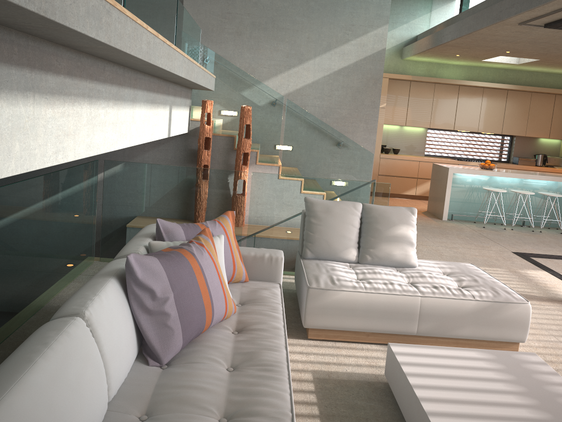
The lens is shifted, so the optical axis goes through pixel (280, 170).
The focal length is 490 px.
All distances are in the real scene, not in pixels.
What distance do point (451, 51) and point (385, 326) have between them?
6.82 m

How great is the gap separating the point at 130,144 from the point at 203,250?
148 cm

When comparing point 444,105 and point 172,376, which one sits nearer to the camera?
point 172,376

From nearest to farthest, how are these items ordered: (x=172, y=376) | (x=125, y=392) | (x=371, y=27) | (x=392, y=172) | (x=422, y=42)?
(x=125, y=392) → (x=172, y=376) → (x=371, y=27) → (x=422, y=42) → (x=392, y=172)

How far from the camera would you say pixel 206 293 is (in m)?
2.40

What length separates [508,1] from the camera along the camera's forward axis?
234 inches

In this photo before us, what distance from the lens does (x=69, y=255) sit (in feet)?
13.1

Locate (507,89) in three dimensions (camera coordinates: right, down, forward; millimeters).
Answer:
(4833, -1710, 10329)

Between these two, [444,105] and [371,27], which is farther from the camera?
[444,105]

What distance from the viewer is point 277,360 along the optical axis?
2263 mm

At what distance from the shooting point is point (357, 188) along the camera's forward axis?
4631 millimetres

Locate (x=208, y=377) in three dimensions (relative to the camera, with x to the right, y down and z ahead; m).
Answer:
(-0.31, 0.88, 2.06)

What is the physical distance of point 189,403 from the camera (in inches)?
74.0

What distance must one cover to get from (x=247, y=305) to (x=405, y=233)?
1.64 m

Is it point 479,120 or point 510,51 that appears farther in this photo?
point 479,120

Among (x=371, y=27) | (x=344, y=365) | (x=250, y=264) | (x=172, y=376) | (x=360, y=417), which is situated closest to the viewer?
(x=172, y=376)

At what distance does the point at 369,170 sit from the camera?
6.77 metres

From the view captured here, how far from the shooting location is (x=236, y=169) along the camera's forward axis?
253 inches

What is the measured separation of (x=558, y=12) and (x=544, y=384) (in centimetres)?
446

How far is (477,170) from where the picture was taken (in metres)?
8.17

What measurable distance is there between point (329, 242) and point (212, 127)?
124 inches

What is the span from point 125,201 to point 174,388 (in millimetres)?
2868

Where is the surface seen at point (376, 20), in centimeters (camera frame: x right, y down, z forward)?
(154, -242, 783)
